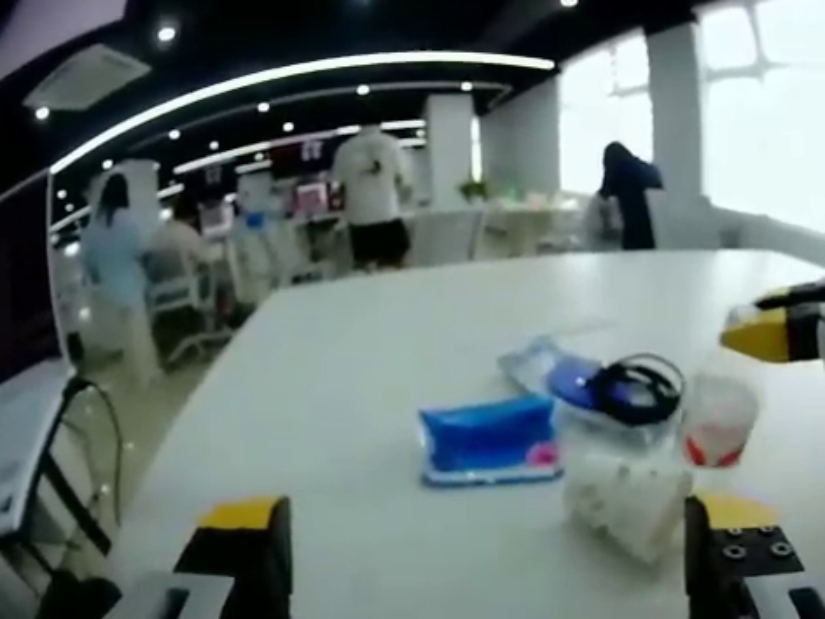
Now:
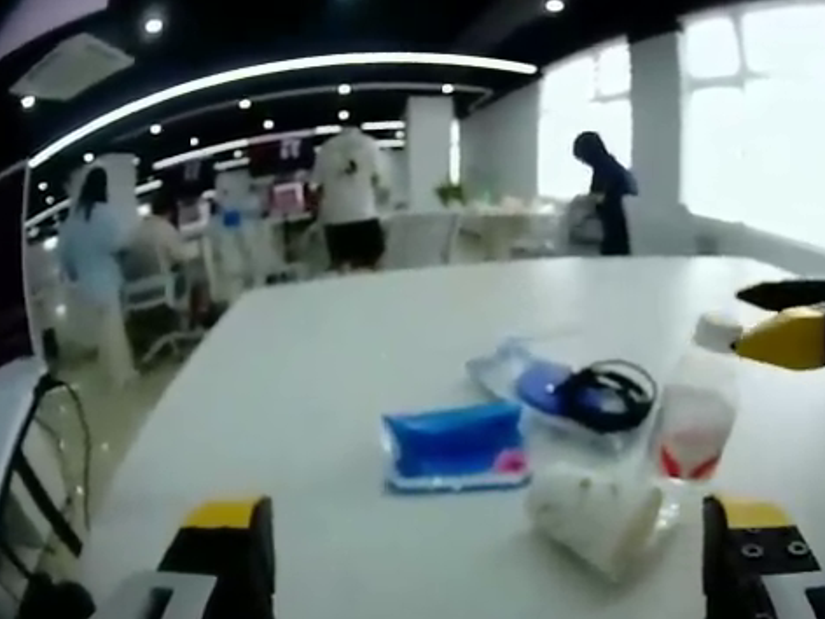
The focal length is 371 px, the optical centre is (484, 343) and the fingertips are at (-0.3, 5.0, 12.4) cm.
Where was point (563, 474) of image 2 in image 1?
[597, 465]
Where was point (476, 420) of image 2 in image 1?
[509, 414]
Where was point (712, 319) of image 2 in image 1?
[737, 312]
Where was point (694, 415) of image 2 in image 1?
[720, 407]
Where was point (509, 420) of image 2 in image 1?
[542, 414]
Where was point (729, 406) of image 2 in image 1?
[755, 398]
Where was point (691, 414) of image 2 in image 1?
[717, 406]
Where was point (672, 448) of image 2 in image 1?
[698, 439]
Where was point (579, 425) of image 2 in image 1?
[610, 419]
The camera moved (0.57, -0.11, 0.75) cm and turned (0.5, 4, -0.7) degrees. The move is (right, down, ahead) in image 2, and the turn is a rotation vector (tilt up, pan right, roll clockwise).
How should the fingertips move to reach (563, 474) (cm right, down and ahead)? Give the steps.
Match in image 1: (597, 465)
Lens distortion: small
With the camera's turn undone = (597, 465) rotated by (-0.5, -4, 0.7) degrees = (568, 468)
Disparity in y = 468 - 474 = -6 px, too small to triangulate
Depth by eye ≈ 24.7 cm
Right of the camera ≈ 5.6 cm
Down from the camera ≈ 9.3 cm
Offset = (right, down, depth) - fingertips = (5.6, 9.3, 24.7) - (-0.3, 5.0, 12.4) = (5.9, 4.3, 12.3) cm
Between the fingers? no
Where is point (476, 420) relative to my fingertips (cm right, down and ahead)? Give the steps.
Match in image 1: (509, 414)
Lens distortion: small
With the camera's turn undone = (509, 414) rotated by (-0.5, -4, 0.7) degrees = (482, 417)
Disparity in x = 482 - 476 = 6 px, too small to triangulate
Depth by eye ≈ 33.6 cm
Right of the camera = (x - centre x) · depth / focal length = (476 - 484) · 33.6 / 371 = -0.7 cm
Down from the camera = (y - centre y) · depth / focal length = (420 - 343) · 33.6 / 371 = 7.0 cm
Offset = (right, down, depth) - fingertips = (-0.7, 7.0, 33.6) - (-0.3, 5.0, 12.4) = (-0.4, 2.0, 21.2) cm
Between the fingers? no
